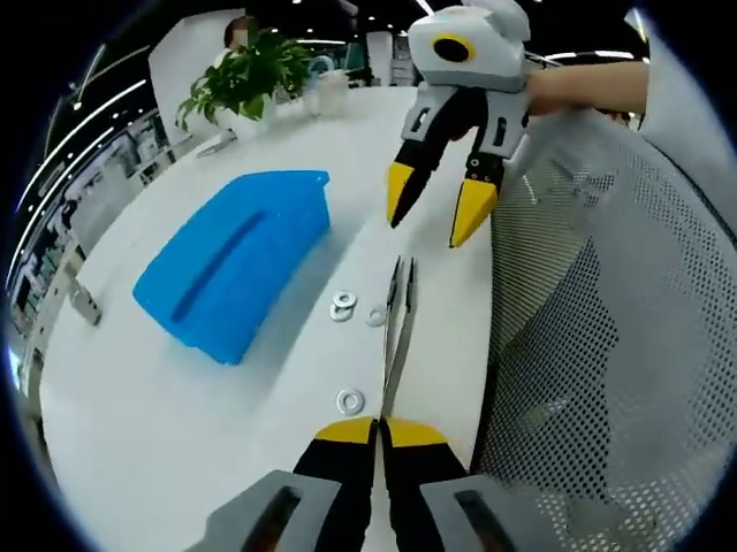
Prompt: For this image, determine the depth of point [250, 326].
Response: 14.9 cm

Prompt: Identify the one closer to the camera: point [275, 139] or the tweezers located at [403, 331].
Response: The tweezers located at [403, 331]

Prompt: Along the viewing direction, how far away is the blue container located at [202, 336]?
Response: 10.7 cm

